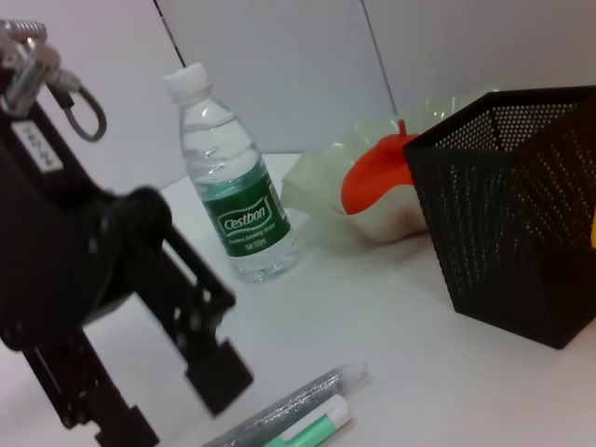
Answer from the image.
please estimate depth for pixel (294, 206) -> roughly 461 mm
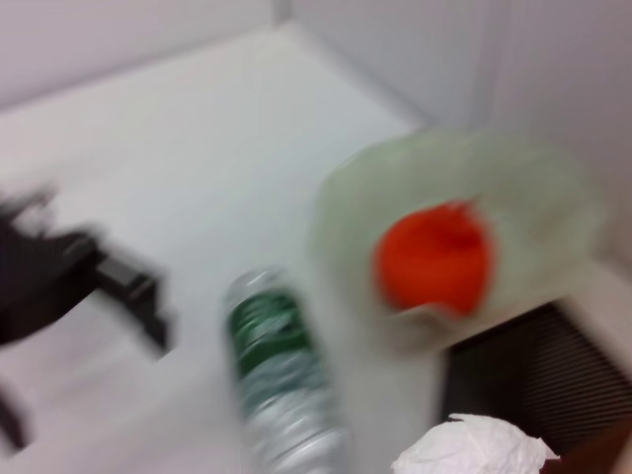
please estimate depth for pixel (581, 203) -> roughly 458 mm
